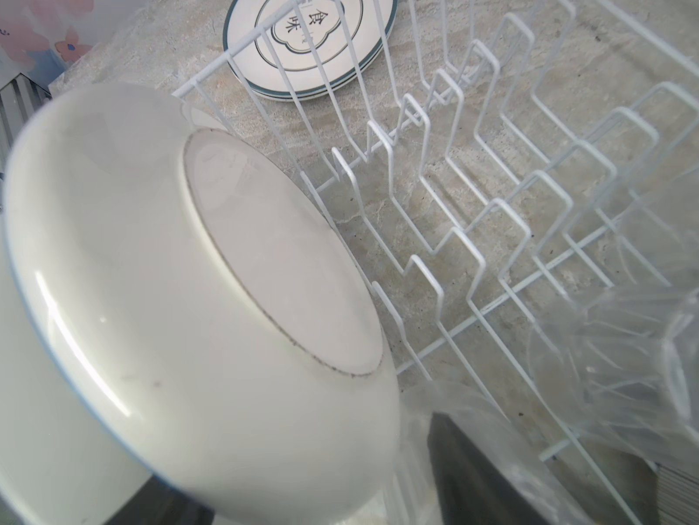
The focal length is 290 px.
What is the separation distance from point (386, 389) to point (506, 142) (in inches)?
8.79

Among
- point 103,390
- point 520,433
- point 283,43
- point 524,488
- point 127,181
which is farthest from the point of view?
point 283,43

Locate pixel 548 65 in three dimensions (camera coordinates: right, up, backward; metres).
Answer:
(0.167, 0.156, -0.264)

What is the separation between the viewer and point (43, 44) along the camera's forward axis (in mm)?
372

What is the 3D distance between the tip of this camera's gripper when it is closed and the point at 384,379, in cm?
5.0

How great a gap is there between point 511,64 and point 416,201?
0.146m

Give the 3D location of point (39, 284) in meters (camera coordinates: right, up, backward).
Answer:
(-0.063, -0.004, -0.055)

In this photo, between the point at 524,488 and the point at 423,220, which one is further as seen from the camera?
the point at 423,220

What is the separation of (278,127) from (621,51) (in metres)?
0.298

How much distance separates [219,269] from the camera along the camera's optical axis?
80 millimetres

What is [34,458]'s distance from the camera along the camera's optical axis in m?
0.068

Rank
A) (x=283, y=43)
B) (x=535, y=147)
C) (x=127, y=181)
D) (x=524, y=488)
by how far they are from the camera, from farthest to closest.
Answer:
1. (x=283, y=43)
2. (x=535, y=147)
3. (x=524, y=488)
4. (x=127, y=181)

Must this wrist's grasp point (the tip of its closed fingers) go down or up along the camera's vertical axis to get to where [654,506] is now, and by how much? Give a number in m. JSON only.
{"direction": "down", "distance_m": 0.085}

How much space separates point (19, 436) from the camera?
0.224 ft

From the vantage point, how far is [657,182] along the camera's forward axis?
23.5cm

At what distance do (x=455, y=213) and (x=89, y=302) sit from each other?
242 mm

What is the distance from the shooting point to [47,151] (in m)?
0.068

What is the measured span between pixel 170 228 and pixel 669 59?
1.232ft

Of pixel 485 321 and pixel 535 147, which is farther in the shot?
pixel 535 147

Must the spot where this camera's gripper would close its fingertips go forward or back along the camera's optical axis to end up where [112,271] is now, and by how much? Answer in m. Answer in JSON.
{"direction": "back", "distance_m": 0.031}

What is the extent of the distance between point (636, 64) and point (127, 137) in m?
0.361

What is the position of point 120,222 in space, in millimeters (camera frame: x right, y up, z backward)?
(-58, 9, -70)

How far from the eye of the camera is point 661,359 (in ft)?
0.381

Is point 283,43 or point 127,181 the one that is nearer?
point 127,181

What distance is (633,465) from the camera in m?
0.197

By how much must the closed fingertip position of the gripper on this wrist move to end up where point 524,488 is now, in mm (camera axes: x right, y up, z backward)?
(69, -23, -13)

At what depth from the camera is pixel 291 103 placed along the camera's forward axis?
0.972 ft
